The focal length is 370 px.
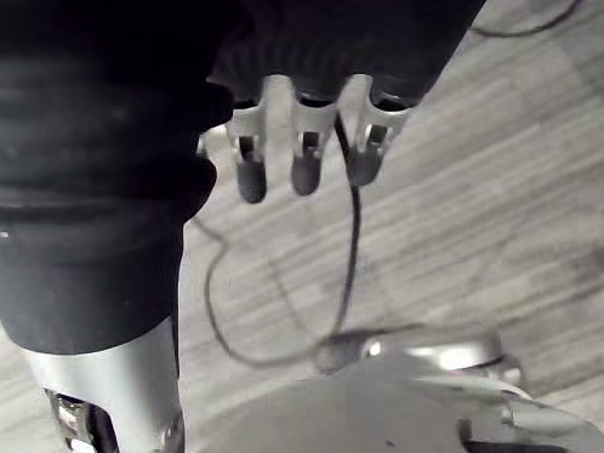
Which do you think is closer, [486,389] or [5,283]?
[5,283]

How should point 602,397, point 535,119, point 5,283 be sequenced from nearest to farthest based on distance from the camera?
point 5,283, point 602,397, point 535,119

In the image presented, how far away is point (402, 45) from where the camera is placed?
0.084 metres

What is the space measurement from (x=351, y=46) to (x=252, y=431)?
12.0 cm

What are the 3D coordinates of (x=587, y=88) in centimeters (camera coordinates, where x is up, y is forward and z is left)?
(20.3, 56.4, -42.2)

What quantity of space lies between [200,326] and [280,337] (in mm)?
156

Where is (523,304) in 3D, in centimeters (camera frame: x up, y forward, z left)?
(-11.1, 51.7, -31.4)

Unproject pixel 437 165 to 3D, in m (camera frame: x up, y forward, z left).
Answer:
(0.095, 0.598, -0.215)

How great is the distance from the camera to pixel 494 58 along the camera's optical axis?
24.18 inches

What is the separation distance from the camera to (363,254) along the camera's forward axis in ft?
1.954

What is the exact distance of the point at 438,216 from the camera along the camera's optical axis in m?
0.578

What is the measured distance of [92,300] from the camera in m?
0.056

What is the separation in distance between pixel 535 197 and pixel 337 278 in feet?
1.033

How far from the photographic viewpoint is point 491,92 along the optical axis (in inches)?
23.73

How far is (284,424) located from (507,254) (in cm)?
51.3

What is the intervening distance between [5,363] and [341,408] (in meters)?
0.804

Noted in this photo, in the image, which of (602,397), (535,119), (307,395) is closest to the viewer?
(307,395)

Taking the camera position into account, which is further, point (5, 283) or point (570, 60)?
point (570, 60)

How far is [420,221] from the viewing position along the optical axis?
0.584 metres

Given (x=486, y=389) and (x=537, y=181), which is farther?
(x=537, y=181)

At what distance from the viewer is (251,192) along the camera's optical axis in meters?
0.199

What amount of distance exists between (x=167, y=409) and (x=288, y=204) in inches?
23.12

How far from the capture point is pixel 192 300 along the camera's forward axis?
2.184 ft
